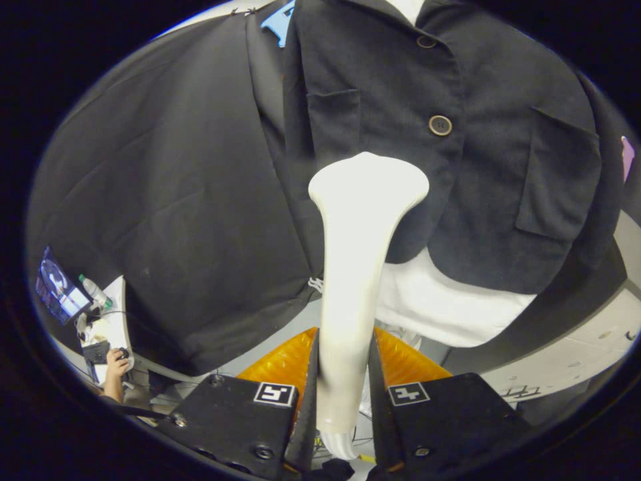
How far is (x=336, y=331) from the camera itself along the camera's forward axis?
0.361 ft

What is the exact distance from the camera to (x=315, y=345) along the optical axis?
11.3 centimetres

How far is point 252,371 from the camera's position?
82 millimetres

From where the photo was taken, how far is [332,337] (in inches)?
4.29

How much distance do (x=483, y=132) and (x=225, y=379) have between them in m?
0.24

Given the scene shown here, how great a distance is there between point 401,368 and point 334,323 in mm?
48

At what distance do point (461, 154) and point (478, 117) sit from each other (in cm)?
4.4

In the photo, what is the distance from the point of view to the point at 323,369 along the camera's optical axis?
3.96 inches

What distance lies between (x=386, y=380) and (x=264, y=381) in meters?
0.06

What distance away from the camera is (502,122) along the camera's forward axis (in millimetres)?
95

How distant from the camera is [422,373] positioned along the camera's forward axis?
0.07 metres

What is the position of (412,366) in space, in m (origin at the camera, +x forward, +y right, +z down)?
(0.081, 0.043, 0.071)

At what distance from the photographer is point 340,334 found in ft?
0.35

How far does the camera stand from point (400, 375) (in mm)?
75

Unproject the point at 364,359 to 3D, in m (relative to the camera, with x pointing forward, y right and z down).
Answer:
(0.103, 0.023, 0.078)

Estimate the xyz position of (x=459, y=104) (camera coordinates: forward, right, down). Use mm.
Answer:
(109, 105, -128)
